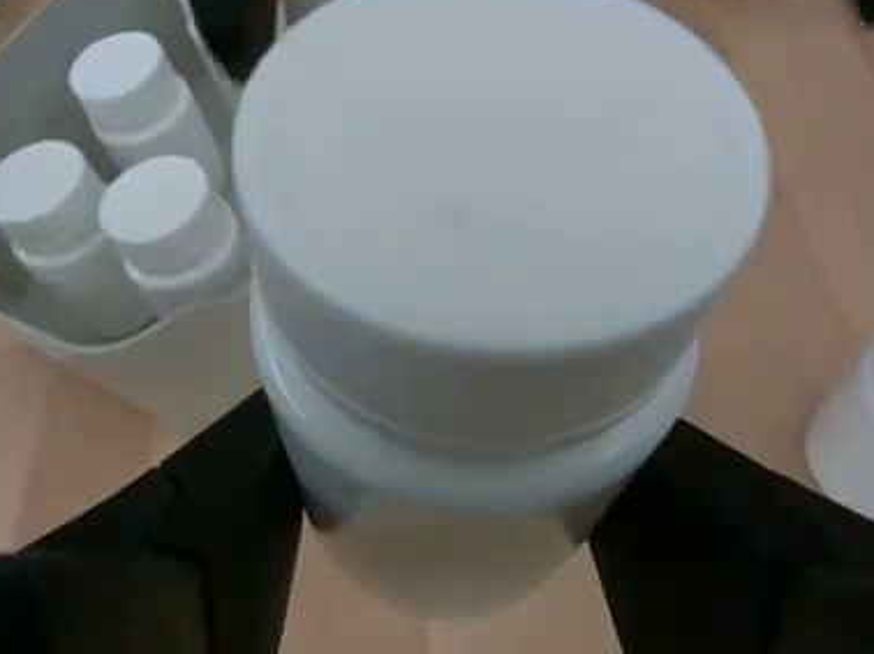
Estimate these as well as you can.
What's the actual width across the white cap at (42, 186)? No need to be exact.
Answer: 34 millimeters
Any idea how far the bottle at (169, 225) is from the white cap at (42, 186)? No need to be exact.
Answer: 52 millimeters
